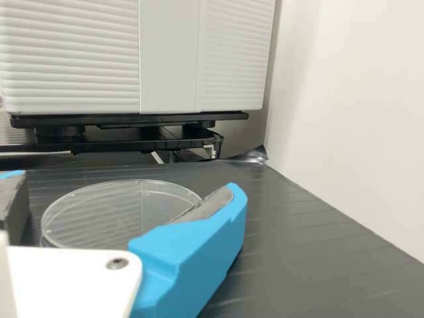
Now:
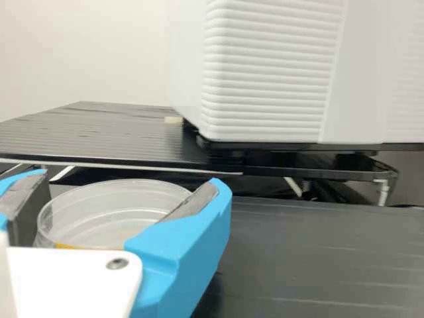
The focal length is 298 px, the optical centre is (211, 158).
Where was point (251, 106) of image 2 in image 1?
[52, 75]
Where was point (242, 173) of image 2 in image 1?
[70, 151]
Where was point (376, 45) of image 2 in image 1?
[176, 17]
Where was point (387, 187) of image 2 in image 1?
[214, 151]
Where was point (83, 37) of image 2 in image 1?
out of view
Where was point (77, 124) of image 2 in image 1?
out of view
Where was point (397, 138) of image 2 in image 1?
[213, 106]
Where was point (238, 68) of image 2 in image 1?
[27, 33]
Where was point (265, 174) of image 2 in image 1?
[99, 150]
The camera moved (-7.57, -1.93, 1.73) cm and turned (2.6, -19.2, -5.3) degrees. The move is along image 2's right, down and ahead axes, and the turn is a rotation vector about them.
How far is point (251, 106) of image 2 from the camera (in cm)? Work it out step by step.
In image 1: (52, 75)
Lens distortion: small
Without the rotation = (52, 75) rotated by (-2.6, 19.2, 5.3) degrees = (172, 89)
Disparity in x = 172 - 251 = -79 px
Pixels from centre = 172 - 211 = -39 px
Depth = (focal length · move right - pixels from centre · move ahead) / disparity = (298 · (-7.57) - (-39) · 1.73) / (-79) = (-2255.86 - (-67.47)) / (-79) = -2188.39 / (-79) = 27.7 cm
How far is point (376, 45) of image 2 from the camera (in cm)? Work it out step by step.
In image 1: (176, 17)
Lens distortion: small
Without the rotation = (176, 17) rotated by (-2.6, 19.2, 5.3) degrees = (289, 32)
Disparity in x = 289 - 376 = -87 px
Pixels from centre = 289 - 211 = 78 px
Depth = (focal length · move right - pixels from centre · move ahead) / disparity = (298 · (-7.57) - 78 · 1.73) / (-87) = (-2255.86 - 134.94) / (-87) = -2390.8 / (-87) = 27.5 cm
